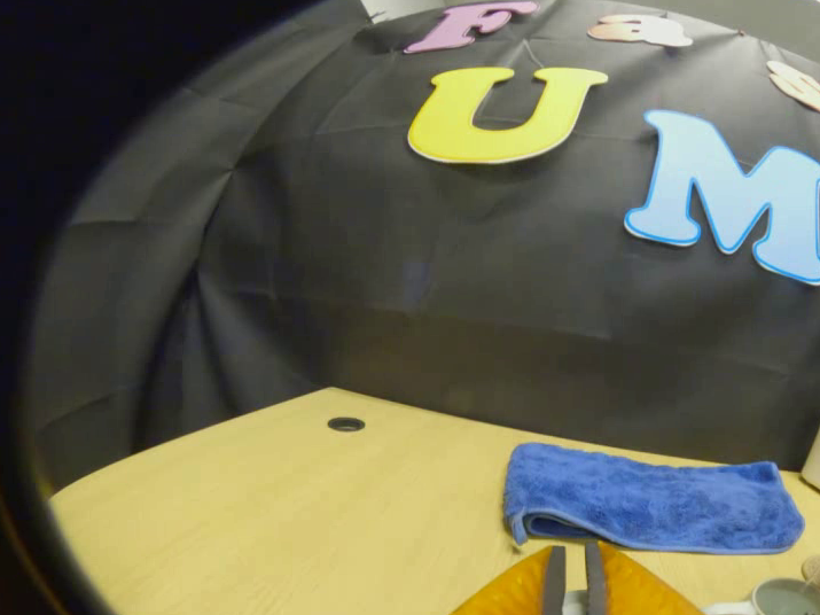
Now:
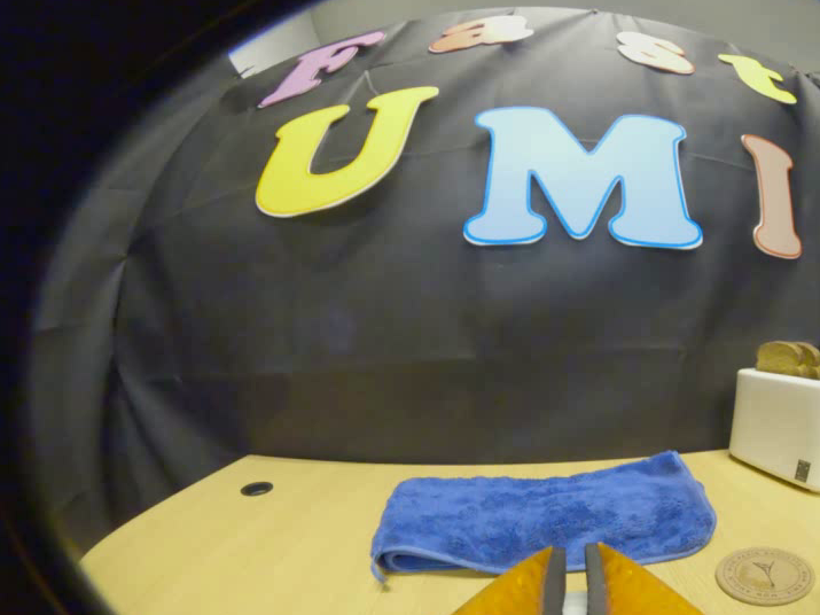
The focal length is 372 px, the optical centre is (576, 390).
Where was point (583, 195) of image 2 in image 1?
[735, 213]
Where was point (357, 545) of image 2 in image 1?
[475, 502]
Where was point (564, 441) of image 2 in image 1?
[665, 434]
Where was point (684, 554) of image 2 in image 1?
[777, 550]
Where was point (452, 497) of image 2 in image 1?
[580, 467]
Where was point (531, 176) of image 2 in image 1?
[692, 183]
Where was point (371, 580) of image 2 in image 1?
[501, 540]
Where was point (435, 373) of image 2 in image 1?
[564, 347]
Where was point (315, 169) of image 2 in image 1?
[478, 123]
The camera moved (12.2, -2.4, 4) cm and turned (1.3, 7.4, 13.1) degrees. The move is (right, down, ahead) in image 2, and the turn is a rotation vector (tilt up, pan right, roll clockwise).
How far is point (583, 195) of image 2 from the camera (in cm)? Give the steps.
In image 1: (735, 213)
Lens distortion: too large to triangulate
Depth by eye ≈ 58.2 cm
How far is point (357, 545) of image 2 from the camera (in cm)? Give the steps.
In image 1: (475, 502)
Lens distortion: too large to triangulate
Depth by eye ≈ 33.3 cm
